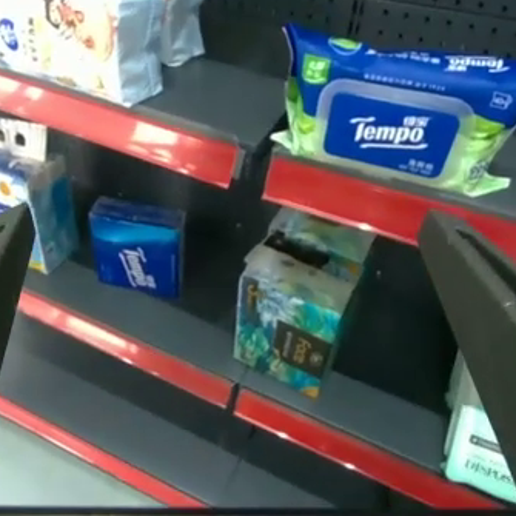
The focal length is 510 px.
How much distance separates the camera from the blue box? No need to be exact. Its depth is about 84 cm.
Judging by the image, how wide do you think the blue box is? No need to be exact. It's about 16 cm across.
